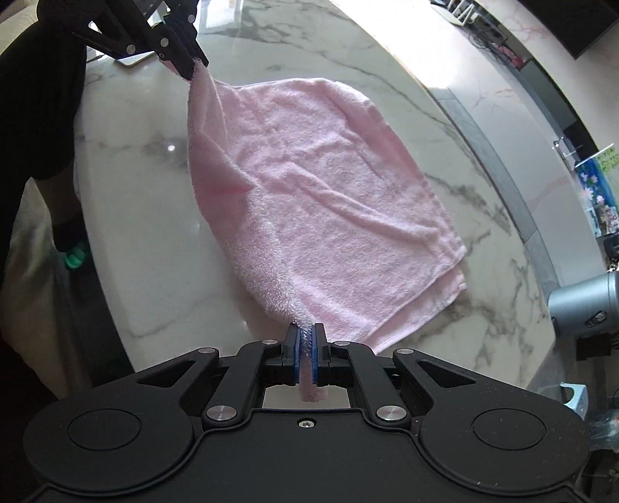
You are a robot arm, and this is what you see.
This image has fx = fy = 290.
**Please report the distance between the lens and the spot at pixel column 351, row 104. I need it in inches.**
14.0 in

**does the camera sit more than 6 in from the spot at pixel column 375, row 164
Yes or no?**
yes

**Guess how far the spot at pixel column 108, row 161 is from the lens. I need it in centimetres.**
26.4 cm

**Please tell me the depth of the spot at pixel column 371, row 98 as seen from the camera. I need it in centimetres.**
40.5 cm

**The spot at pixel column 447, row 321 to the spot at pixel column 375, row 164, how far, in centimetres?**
21.9 cm

